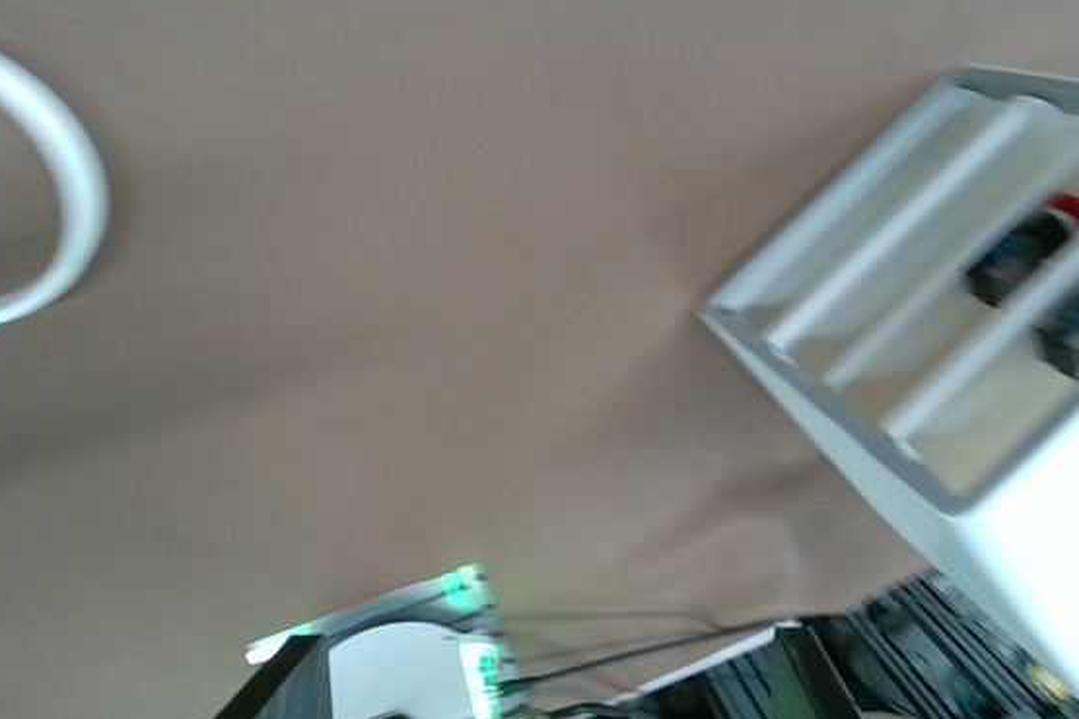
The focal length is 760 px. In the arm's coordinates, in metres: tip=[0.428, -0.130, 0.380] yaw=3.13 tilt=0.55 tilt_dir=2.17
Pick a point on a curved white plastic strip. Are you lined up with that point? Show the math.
Curved white plastic strip: pixel (63, 142)
Where the gripper would land: (380, 177)
Offset right in the picture ≈ -0.162 m
Offset up in the picture ≈ 0.043 m
Picture right, in the arm's axes = (cos(yaw), sin(yaw)) = (cos(3.13), sin(3.13)) = (-1.000, 0.012)
Picture up, in the arm's axes = (-sin(yaw), cos(yaw)) = (-0.012, -1.000)
Move = offset right × picture right + offset up × picture up = -0.162 × (-1.000, 0.012) + 0.043 × (-0.012, -1.000) = (0.161, -0.045) m
New position = tip + move = (0.428, -0.130) + (0.161, -0.045) = (0.589, -0.175) m
Distance to move = √(0.161² + (-0.045)²) = 0.167 m
Lined up (within 0.02 m)? 0.167 ≥ 0.02, so no
